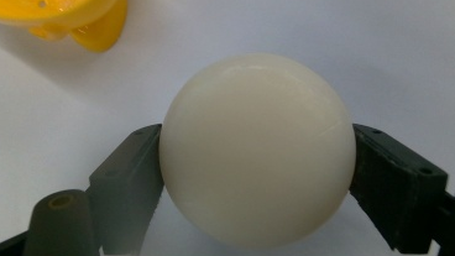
Q1. Imagine arms parked at each side of the frame. Which arm, right or left, would need to stretch more to reach the yellow bowl at (58,5)?
A1. right

Q2. Hit the yellow bowl at (58,5) from its left side, as seen in the image: would it move toward the picture's middle?
A2. yes

